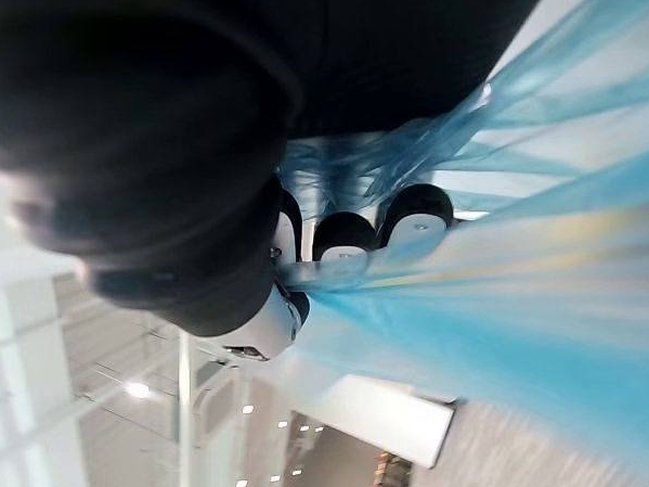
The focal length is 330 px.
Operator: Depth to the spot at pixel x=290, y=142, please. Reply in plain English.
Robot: The camera is 7.7 centimetres from the spot at pixel x=290, y=142.
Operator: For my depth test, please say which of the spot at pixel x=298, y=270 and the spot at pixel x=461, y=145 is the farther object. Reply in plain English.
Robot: It would be the spot at pixel x=461, y=145.
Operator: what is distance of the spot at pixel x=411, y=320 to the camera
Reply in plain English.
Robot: I'd estimate 15.2 centimetres.
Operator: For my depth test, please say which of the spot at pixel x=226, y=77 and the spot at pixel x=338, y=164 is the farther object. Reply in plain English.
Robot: That's the spot at pixel x=338, y=164.
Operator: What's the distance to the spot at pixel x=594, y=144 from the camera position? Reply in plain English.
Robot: Roughly 22.4 centimetres from the viewpoint.
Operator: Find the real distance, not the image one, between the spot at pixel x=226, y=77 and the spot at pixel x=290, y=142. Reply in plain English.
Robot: They're about 3.3 centimetres apart.
